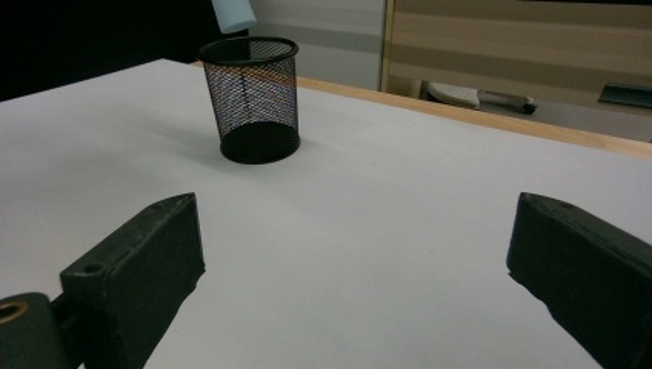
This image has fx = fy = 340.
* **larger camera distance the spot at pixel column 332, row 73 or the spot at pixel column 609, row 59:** The spot at pixel column 332, row 73.
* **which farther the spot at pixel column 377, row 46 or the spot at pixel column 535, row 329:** The spot at pixel column 377, row 46.
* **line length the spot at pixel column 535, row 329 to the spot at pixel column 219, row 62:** 11.0 inches.
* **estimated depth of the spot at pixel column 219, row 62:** 10.5 inches.
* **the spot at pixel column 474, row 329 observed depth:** 7.1 inches.
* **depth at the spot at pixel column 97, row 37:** 32.3 inches.
